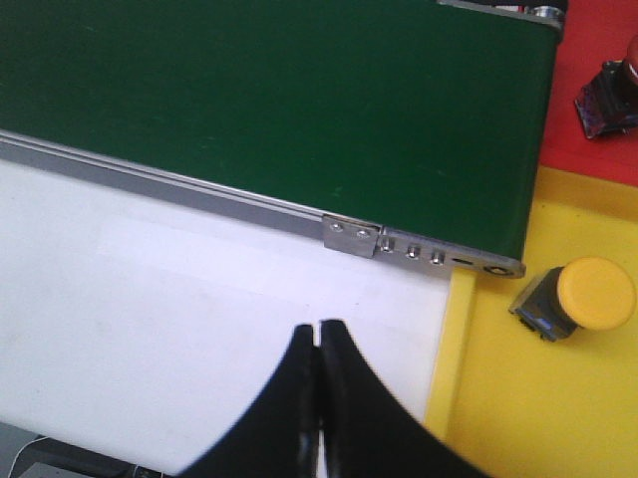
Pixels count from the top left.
Sliding the yellow tray seen at x=525, y=405 over to the yellow button would move it in the image in this vertical direction: up.
Compared with the jaws, the yellow tray seen at x=525, y=405 is further to the right in the image.
Sideways direction for the yellow button to reach alignment with the gripper, in image terms: left.
